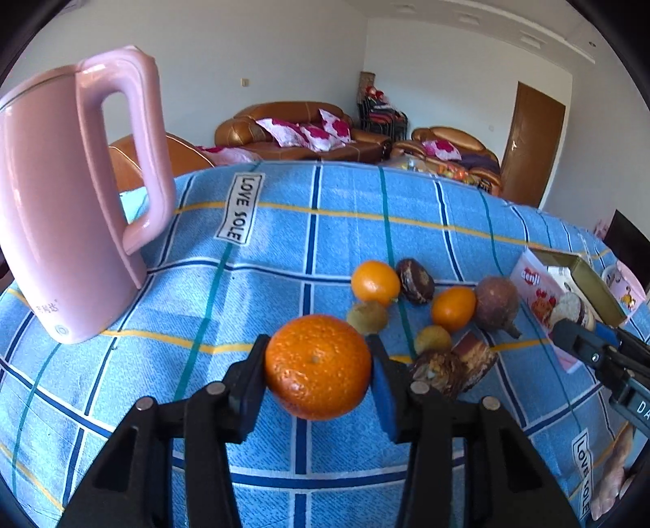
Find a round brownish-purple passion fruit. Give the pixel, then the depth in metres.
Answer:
(495, 303), 0.158 metres

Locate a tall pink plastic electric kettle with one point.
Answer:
(69, 202)

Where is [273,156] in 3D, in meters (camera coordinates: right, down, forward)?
(-0.325, -0.891, 1.646)

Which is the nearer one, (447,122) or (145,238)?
(145,238)

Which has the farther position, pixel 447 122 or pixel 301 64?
pixel 447 122

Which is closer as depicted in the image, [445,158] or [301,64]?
[301,64]

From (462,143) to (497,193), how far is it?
94.1 cm

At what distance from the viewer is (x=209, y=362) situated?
0.470 ft

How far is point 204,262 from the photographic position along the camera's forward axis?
202mm

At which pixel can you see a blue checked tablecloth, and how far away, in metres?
(284, 244), 0.230 metres

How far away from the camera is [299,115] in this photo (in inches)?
89.93

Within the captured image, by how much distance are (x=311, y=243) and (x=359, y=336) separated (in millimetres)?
148

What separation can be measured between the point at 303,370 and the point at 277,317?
0.296ft

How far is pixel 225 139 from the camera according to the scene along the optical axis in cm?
186.8

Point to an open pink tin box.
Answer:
(569, 284)

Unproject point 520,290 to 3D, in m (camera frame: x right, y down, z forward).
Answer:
(0.236, 0.014, 0.219)

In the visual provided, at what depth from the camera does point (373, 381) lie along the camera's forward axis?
92 millimetres

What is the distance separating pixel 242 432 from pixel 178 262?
0.611 feet

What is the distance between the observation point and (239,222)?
9.54 inches

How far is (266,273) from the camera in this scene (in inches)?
8.10

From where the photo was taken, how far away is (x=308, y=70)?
233.2 centimetres
